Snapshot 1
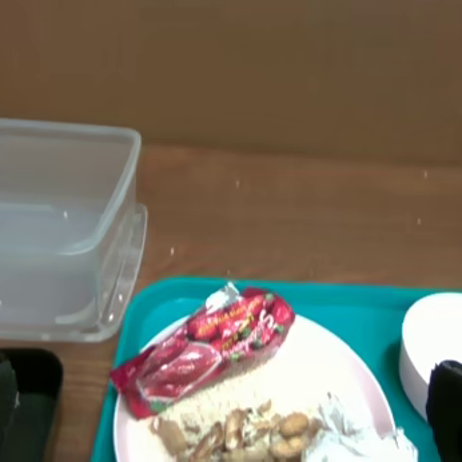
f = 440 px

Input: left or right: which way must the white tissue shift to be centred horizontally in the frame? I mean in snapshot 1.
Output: Left.
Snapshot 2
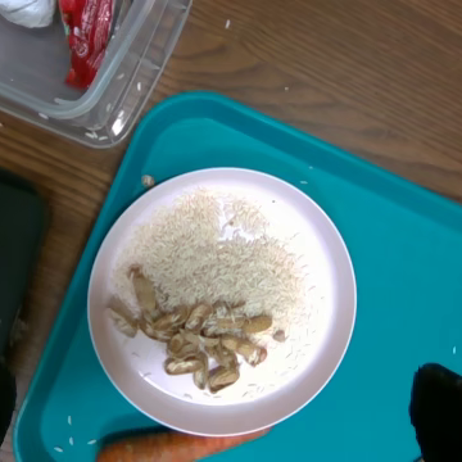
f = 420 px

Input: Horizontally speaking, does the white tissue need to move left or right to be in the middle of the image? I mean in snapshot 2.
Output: Right.
